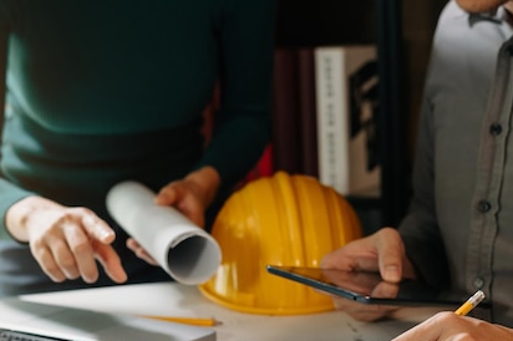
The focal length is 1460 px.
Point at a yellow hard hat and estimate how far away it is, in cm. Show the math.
Pixel: (278, 242)
Edges: (224, 305), (325, 187)
Apparent size = √((325 - 224)² + (305 - 187)²) = 155 px
Physical size ≈ 19.0 cm
Depth = focal length · physical size / apparent size = 1460 · 19.0 / 155 = 179.0 cm
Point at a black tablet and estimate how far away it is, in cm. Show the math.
Pixel: (366, 285)
Edges: (267, 268), (463, 300)
Apparent size = √((463 - 267)² + (300 - 268)²) = 199 px
Physical size ≈ 22.0 cm
Depth = focal length · physical size / apparent size = 1460 · 22.0 / 199 = 161.4 cm
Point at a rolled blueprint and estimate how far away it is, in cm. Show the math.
Pixel: (164, 233)
Edges: (111, 188), (213, 274)
Apparent size = √((213 - 111)² + (274 - 188)²) = 133 px
Physical size ≈ 15.8 cm
Depth = focal length · physical size / apparent size = 1460 · 15.8 / 133 = 173.4 cm
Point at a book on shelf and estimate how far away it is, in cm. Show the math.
Pixel: (348, 118)
Edges: (344, 46), (351, 194)
Apparent size = √((351 - 344)² + (194 - 46)²) = 148 px
Physical size ≈ 24.3 cm
Depth = focal length · physical size / apparent size = 1460 · 24.3 / 148 = 239.7 cm
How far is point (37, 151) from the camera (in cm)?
205.6
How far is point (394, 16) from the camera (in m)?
2.295
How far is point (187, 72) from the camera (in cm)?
203.7
